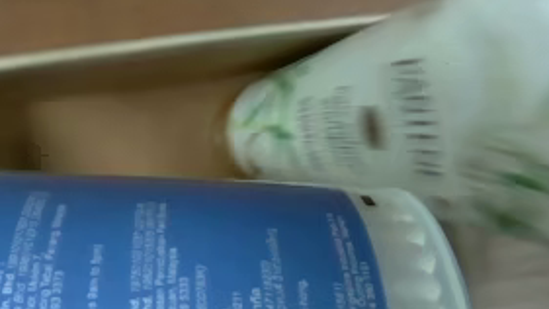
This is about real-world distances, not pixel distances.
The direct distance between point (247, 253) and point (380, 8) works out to 10.7 in.
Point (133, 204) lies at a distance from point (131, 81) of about 7.7 in.
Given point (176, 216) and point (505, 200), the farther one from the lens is point (505, 200).
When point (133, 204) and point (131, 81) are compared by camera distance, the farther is point (131, 81).
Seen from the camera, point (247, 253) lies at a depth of 3.1 in.
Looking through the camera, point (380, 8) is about 13.1 in away.
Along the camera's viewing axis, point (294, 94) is 9.0 in out.
